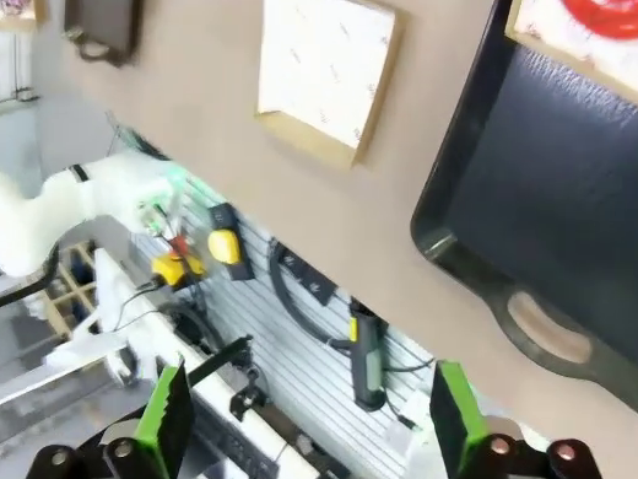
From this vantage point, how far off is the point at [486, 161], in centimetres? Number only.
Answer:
32.3
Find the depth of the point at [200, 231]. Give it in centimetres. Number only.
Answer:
85.7
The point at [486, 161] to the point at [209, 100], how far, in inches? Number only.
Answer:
13.5
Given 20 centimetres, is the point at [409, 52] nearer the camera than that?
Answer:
no
